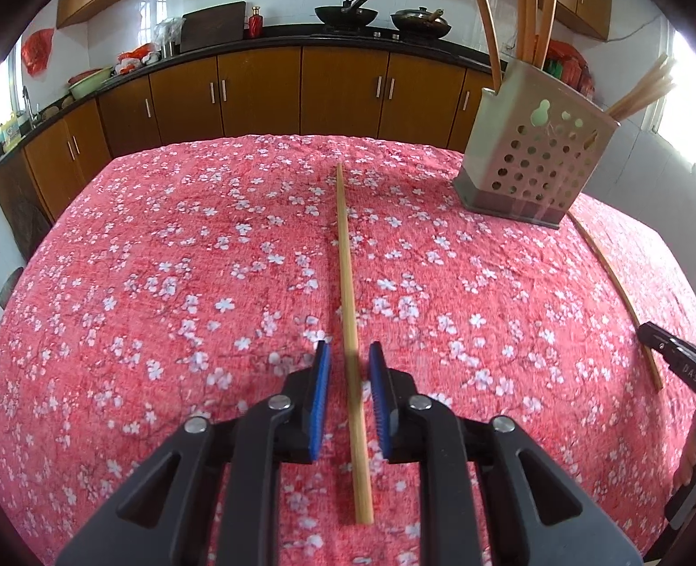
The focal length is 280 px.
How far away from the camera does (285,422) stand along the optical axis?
0.07m

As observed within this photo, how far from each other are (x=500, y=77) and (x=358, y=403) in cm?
23.6

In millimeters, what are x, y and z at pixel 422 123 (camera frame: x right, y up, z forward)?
(371, 794, 1173)

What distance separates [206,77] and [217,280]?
51.28 inches

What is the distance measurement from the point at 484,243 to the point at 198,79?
1.37 meters

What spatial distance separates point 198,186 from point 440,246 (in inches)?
8.58

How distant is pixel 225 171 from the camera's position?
23.5 cm

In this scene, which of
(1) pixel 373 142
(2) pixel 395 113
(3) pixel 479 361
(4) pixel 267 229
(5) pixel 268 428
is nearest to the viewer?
(5) pixel 268 428

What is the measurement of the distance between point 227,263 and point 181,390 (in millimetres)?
85

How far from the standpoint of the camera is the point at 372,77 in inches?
38.54

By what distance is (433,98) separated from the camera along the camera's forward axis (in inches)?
41.72

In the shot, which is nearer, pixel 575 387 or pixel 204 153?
pixel 575 387

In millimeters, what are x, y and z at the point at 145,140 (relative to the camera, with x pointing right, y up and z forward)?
(-1084, 762, 1026)

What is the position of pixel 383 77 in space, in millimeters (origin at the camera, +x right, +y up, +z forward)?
(158, 927, 979)

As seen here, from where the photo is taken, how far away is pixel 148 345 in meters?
0.12

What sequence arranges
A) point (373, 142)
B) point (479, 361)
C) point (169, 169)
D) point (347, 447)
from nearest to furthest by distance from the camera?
1. point (347, 447)
2. point (479, 361)
3. point (169, 169)
4. point (373, 142)

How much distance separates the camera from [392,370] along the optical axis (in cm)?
9.8

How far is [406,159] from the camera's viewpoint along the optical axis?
0.901 ft

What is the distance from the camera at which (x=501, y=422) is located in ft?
0.21

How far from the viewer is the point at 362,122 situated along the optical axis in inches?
45.61

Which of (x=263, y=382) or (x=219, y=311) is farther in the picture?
(x=219, y=311)

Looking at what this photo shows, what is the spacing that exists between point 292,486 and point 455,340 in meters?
0.11

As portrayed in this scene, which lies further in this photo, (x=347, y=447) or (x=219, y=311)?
(x=219, y=311)
